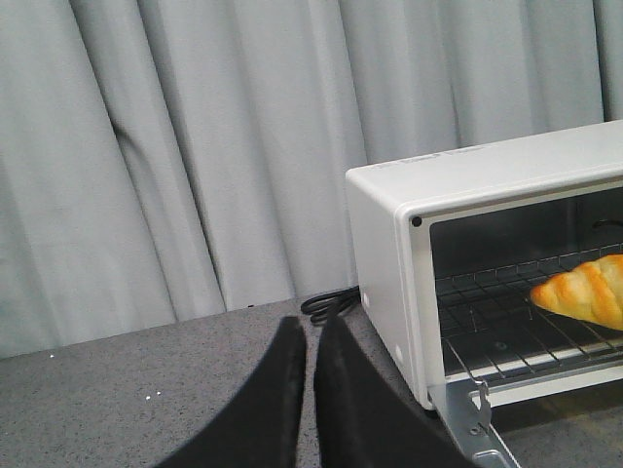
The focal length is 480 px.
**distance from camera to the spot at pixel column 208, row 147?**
0.645m.

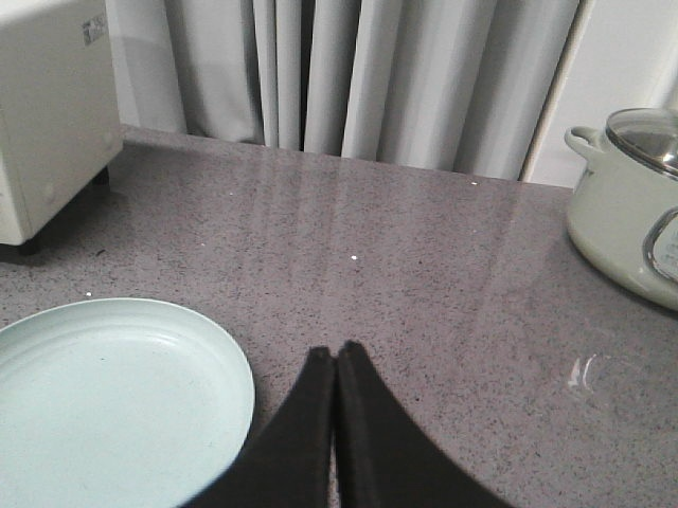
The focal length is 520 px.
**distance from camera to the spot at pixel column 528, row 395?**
0.412m.

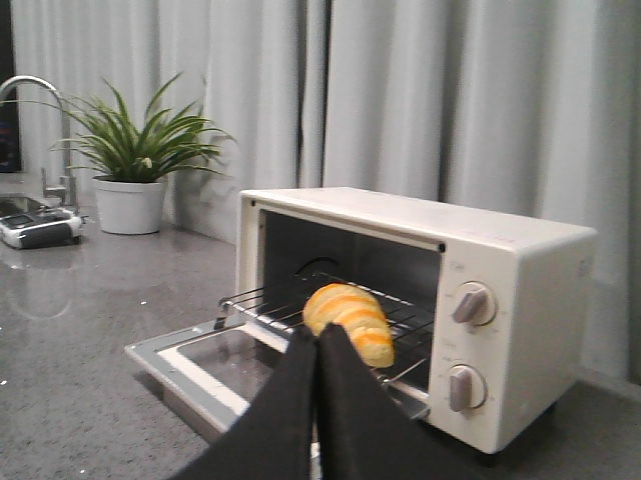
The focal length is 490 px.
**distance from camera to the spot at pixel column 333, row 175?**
0.971m.

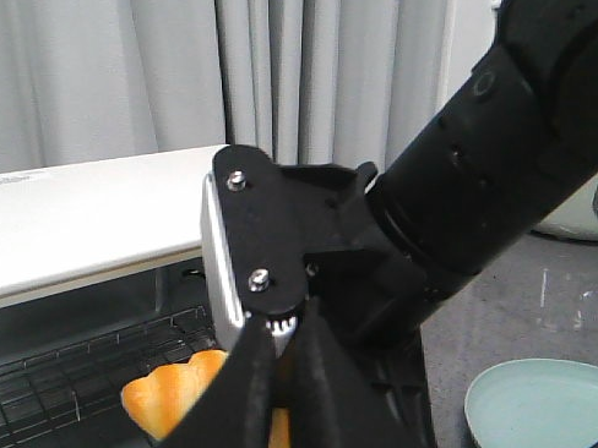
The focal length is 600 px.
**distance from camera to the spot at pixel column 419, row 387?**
0.243m.

